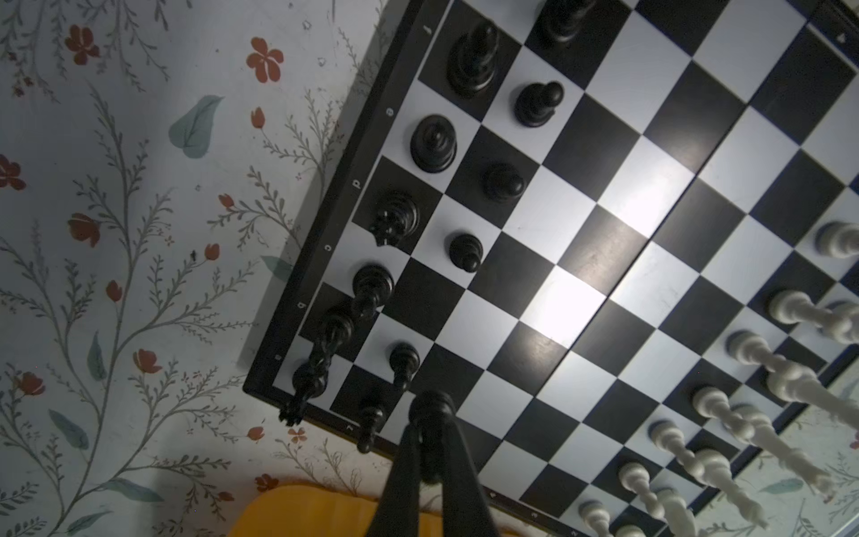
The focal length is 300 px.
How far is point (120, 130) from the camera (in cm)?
14.5
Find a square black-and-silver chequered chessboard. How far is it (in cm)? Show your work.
Pixel: (690, 164)
Endpoints: (359, 122), (767, 300)
Apparent size = sqrt((767 - 359)^2 + (300 - 122)^2) = 445 px
Actual size ≈ 21.6 cm
Distance = focal length * actual size / apparent size = 300 * 21.6 / 445 = 14.6 cm
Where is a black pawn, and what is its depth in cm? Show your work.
Pixel: (538, 99)
Endpoints: (523, 125), (550, 82)
Apparent size = sqrt((550 - 523)^2 + (125 - 82)^2) = 51 px
Actual size ≈ 2.0 cm
Distance = focal length * actual size / apparent size = 300 * 2.0 / 51 = 11.8 cm
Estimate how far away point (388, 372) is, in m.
0.163
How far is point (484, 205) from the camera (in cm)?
13.9
